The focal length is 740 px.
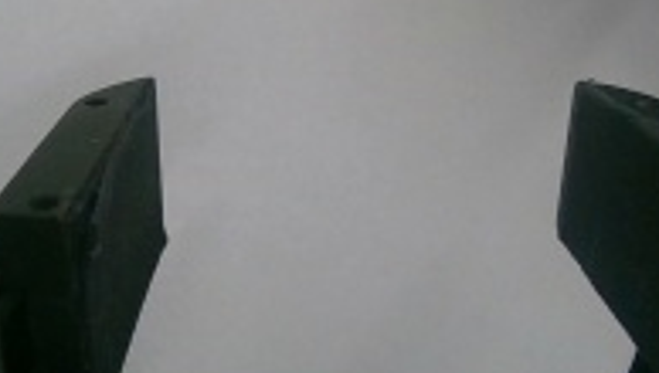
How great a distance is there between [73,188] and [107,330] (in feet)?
0.054

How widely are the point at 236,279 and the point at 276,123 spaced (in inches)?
1.81

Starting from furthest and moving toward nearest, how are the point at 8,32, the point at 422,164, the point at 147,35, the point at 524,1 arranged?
the point at 524,1
the point at 422,164
the point at 147,35
the point at 8,32

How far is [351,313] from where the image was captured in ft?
0.628

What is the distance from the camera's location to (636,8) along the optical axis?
0.331 metres

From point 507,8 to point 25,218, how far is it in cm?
24.0

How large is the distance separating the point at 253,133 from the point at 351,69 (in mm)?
44

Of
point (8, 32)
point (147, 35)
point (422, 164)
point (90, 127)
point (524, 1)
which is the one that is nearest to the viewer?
point (90, 127)

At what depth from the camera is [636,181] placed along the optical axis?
9.1cm

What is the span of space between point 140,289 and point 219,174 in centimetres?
9.2

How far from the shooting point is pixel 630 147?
0.302ft

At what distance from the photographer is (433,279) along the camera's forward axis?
210 millimetres

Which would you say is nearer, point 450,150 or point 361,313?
point 361,313

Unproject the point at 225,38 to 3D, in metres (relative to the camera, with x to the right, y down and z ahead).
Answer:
(-0.029, -0.041, 0.200)

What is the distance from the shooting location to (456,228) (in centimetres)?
22.2

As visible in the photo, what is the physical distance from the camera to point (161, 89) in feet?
0.600

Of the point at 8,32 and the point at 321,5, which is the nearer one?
the point at 8,32

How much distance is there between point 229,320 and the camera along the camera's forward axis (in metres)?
0.172

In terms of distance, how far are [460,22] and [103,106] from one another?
0.188m

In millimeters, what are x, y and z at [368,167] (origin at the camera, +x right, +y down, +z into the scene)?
(11, -6, 211)

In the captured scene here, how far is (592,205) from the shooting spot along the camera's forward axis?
101 mm

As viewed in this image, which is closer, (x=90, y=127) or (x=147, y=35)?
(x=90, y=127)

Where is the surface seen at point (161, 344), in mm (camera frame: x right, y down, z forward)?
(-37, 34, 162)
